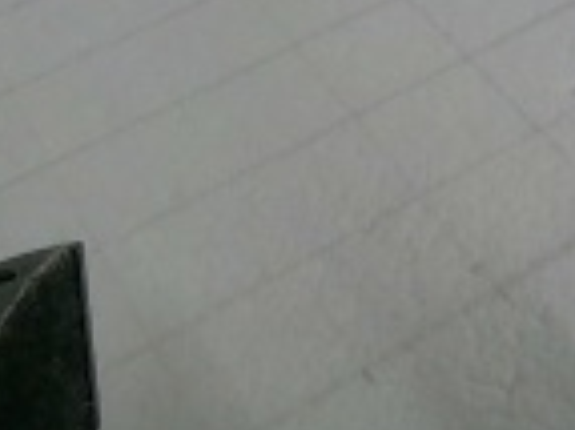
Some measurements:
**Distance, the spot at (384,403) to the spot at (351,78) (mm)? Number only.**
60

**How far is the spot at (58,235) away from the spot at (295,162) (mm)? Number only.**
40

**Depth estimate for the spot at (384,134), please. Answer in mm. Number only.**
146

